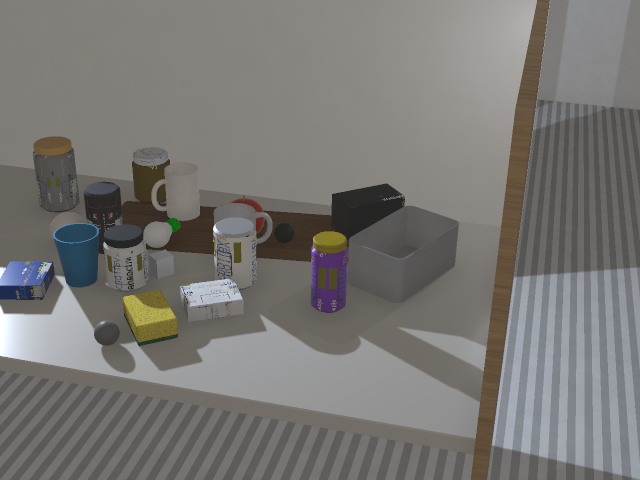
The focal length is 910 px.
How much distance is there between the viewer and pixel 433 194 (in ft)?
7.025

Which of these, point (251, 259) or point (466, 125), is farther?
point (466, 125)

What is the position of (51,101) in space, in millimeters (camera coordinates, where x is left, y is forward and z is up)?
(674, 2289, 348)

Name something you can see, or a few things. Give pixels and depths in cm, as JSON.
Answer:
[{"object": "ball", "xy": [106, 333], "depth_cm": 141.6}]

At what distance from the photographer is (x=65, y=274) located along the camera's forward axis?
1.594 meters

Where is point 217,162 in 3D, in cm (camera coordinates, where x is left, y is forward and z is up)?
(25.3, 224.8, 19.1)

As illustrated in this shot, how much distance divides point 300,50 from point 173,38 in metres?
0.308

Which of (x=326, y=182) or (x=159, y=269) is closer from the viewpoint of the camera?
(x=159, y=269)

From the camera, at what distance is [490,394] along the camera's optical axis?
1201 mm

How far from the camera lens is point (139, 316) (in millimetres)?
1449

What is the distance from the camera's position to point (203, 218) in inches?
72.76

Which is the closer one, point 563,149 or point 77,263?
point 77,263

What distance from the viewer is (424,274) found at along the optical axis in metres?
1.602

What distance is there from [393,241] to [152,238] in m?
0.451

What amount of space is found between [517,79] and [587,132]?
2786mm

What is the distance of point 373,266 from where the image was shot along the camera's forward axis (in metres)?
1.566

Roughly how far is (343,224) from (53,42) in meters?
0.937

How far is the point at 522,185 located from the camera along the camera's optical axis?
3.484ft
